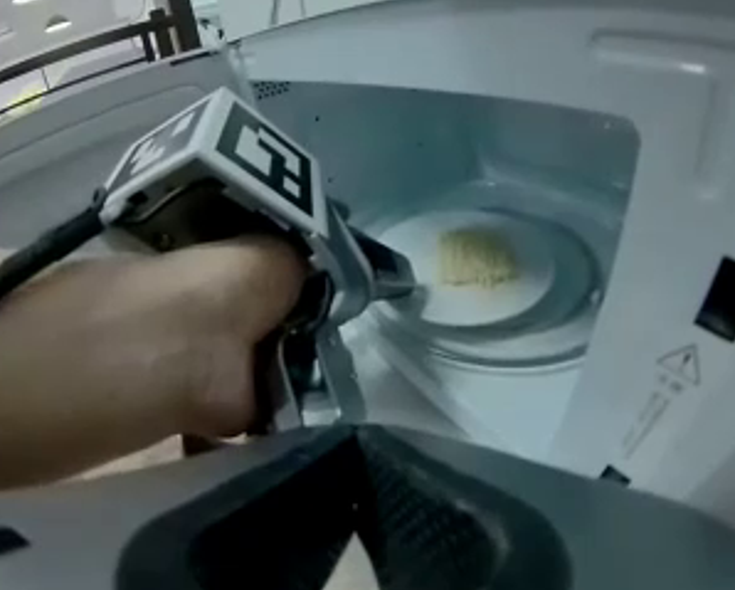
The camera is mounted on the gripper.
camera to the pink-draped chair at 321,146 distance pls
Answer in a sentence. I can't answer that: there isn't a pink-draped chair in the photo.
Measured from the camera, is pixel 85,18 farther than pixel 299,411? Write 1 for yes and 0 for no. 1
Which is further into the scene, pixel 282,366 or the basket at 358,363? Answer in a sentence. No basket in view, so I can't say.
What is the distance between the camera and the food at 474,255? Answer in a sentence. Its depth is about 29.6 cm.
Which of pixel 640,327 and pixel 90,90 is at the front, depth-wise? Answer in a sentence. It's pixel 640,327.
